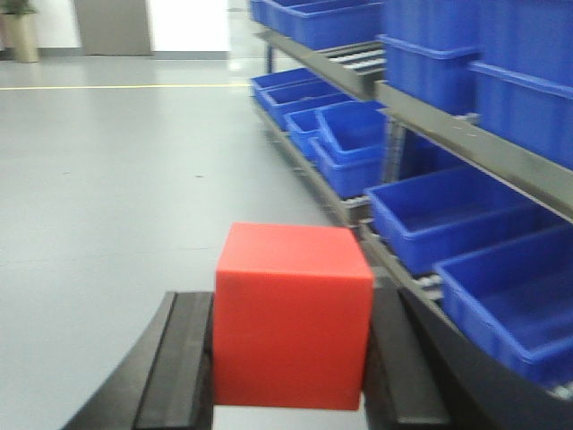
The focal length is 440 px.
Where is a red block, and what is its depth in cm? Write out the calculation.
Pixel: (293, 291)
Endpoints: (288, 405), (296, 226)
Apparent size = √((296 − 288)² + (405 − 226)²) = 179 px
Real size ≈ 4.6 cm
Depth = focal length × real size ÷ apparent size = 440 × 4.6 ÷ 179 = 11.3 cm
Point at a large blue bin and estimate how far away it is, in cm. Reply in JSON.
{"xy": [436, 76], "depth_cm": 112.9}
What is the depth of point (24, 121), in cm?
334.4
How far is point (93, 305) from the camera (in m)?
1.541
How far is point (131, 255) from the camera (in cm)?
181.5
